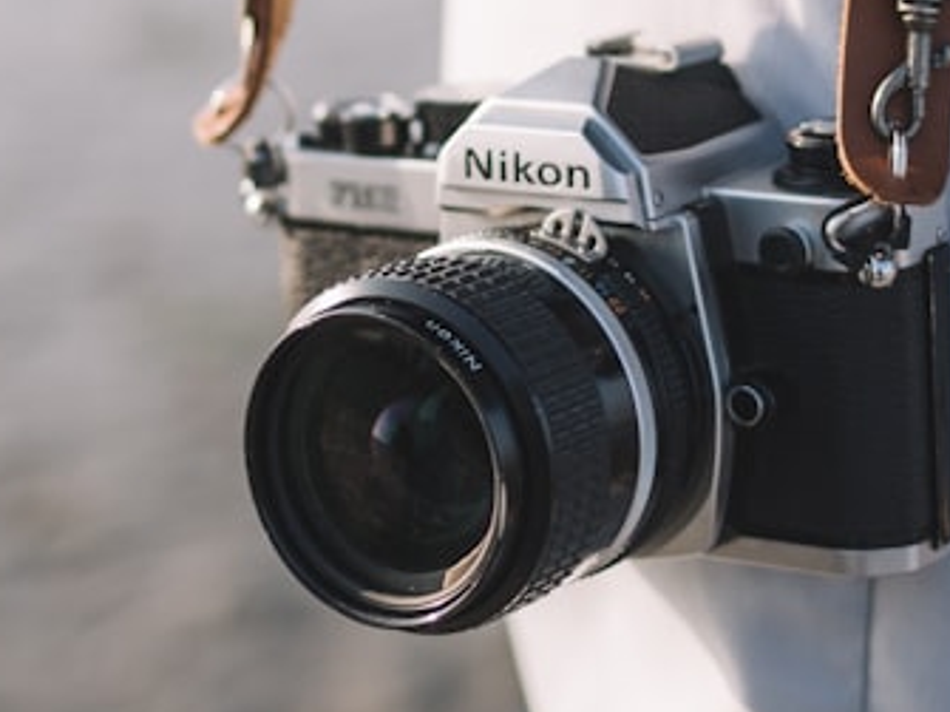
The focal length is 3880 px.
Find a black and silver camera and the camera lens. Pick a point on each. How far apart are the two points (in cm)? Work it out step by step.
Black and silver camera: pixel (594, 344), depth ≈ 73.1 cm
Camera lens: pixel (469, 432), depth ≈ 74.4 cm
Difference in the image plane ≈ 3.0 cm
Depth difference = 74.4 − 73.1 = 1.3 cm
Distance = √(difference in the image plane² + depth difference²) = √(3.0² + 1.3²) = 3.3 cm
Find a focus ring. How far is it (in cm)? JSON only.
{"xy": [540, 387], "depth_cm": 71.1}
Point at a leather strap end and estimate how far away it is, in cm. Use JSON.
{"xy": [883, 38], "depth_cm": 71.4}
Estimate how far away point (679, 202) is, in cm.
75.3
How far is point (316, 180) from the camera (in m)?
0.833
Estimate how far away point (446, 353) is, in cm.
71.6
